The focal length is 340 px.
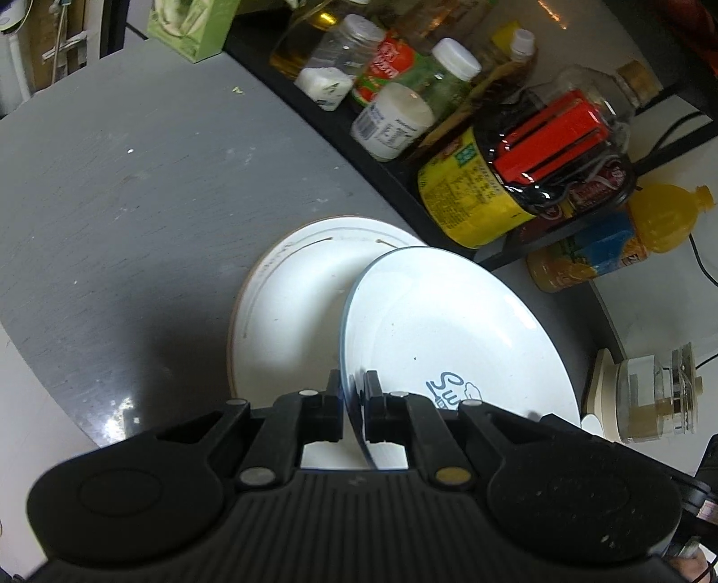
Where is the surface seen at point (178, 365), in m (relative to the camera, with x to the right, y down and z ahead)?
(-0.105, 0.039, 0.177)

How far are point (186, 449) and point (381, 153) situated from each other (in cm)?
28.5

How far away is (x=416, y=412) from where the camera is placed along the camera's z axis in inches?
3.69

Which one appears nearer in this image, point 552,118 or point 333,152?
point 552,118

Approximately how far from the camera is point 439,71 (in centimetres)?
21.3

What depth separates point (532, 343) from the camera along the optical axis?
22.5 cm

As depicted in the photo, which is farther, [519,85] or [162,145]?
[519,85]

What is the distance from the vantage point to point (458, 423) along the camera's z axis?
93mm

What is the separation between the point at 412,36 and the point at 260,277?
23.8 centimetres

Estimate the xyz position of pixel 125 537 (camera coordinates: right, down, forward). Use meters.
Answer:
(-0.038, 0.039, 0.035)

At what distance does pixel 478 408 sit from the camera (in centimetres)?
9.2

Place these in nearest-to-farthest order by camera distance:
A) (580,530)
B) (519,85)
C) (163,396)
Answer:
(580,530)
(163,396)
(519,85)

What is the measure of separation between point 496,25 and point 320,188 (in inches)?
8.59

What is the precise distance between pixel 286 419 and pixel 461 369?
0.507 feet

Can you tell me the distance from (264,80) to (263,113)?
0.146 ft

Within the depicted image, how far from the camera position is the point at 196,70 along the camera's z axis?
0.760 ft

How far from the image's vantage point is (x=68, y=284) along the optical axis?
0.486 feet

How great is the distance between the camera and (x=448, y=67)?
203 millimetres

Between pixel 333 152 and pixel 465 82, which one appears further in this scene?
pixel 333 152

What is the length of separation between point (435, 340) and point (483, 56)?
23.3cm

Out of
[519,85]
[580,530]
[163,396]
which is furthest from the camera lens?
[519,85]

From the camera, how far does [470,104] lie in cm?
24.8

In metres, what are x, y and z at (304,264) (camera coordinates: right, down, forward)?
(-0.033, -0.022, 0.212)
